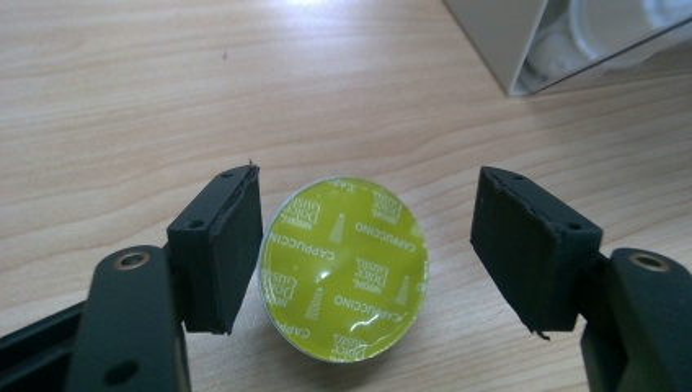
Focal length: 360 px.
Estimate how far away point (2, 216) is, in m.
0.140
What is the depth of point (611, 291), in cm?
6.4
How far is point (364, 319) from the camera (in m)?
0.101
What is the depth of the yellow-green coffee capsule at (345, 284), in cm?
10.2
